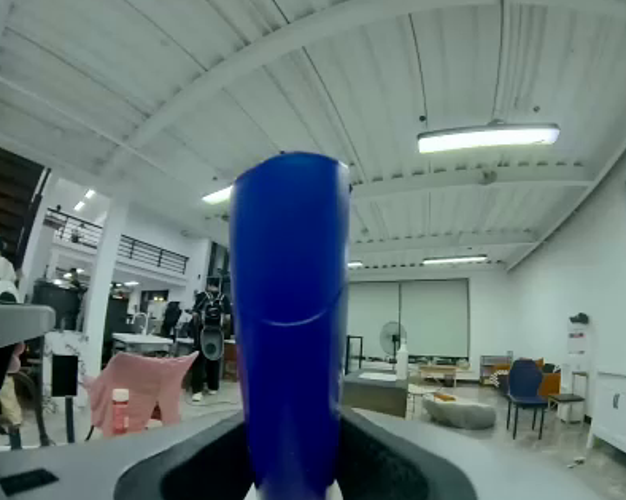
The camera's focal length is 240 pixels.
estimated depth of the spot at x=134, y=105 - 6 ft
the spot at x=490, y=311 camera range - 16 ft
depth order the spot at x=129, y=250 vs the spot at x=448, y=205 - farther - the spot at x=129, y=250
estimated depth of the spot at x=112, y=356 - 8 ft
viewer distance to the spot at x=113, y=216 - 9 ft
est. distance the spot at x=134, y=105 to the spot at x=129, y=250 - 19 ft
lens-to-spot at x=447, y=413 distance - 8 ft
